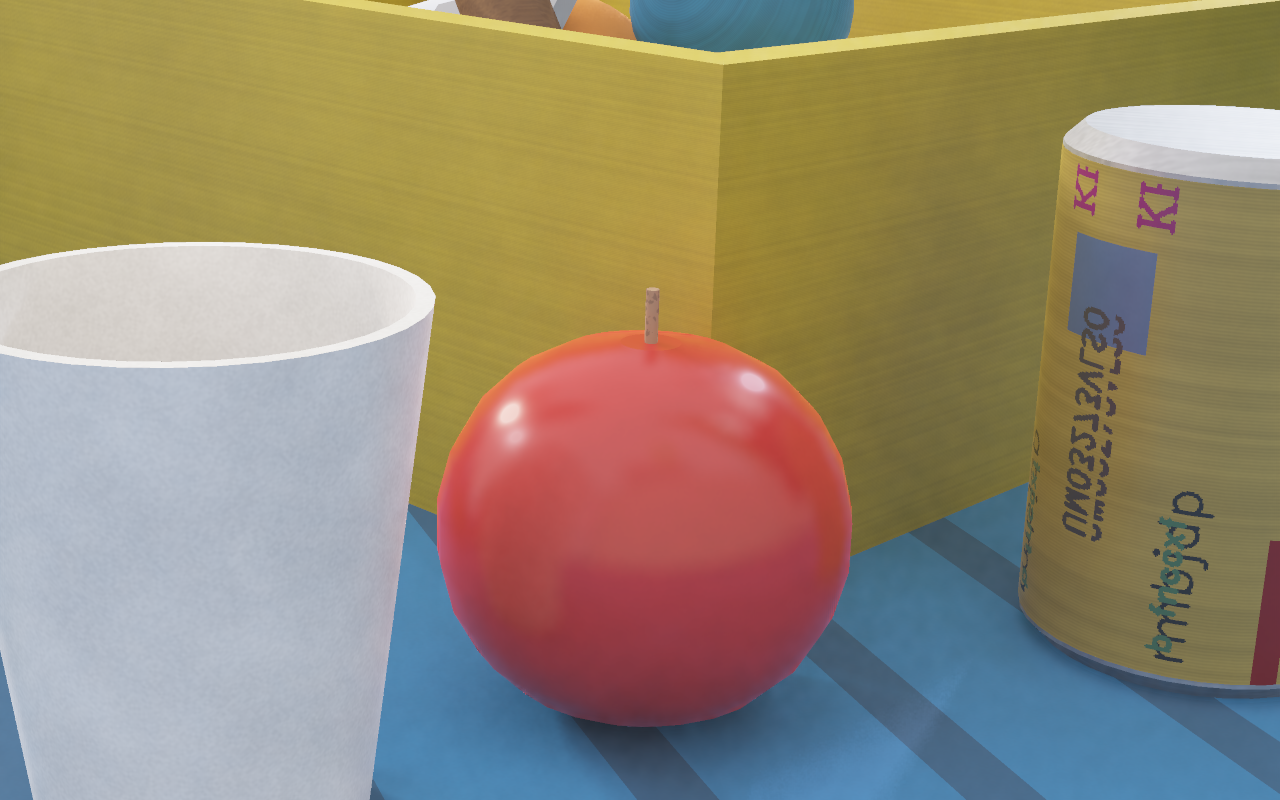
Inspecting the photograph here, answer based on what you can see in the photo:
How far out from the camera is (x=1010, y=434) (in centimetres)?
49.8

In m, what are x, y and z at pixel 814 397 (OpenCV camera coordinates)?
(0.039, -0.001, 0.431)

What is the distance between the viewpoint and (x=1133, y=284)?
0.37 metres

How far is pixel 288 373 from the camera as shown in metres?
0.27

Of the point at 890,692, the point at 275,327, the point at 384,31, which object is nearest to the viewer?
the point at 275,327

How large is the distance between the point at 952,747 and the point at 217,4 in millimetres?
270

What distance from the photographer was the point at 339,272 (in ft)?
1.09

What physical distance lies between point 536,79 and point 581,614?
0.14 metres

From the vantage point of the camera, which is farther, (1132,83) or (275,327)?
(1132,83)

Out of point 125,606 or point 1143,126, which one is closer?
point 125,606

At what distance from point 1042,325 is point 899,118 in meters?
0.09

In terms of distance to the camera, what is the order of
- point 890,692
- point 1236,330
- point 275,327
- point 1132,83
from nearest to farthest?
point 275,327 < point 1236,330 < point 890,692 < point 1132,83

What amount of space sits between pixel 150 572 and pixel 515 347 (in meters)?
0.17

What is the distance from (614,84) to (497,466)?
0.330 feet

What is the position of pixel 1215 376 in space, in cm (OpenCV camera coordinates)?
(11.0, -0.4, 36.7)

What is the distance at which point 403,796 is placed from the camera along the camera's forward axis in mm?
341

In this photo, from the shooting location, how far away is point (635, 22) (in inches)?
22.28

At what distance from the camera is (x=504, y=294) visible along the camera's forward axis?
440mm

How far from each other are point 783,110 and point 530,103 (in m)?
0.06

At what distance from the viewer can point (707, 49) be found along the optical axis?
0.55 m

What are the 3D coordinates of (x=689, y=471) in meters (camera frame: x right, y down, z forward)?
(0.009, 0.012, 0.333)

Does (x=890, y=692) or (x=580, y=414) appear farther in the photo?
(x=890, y=692)

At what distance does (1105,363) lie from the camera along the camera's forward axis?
0.38 meters
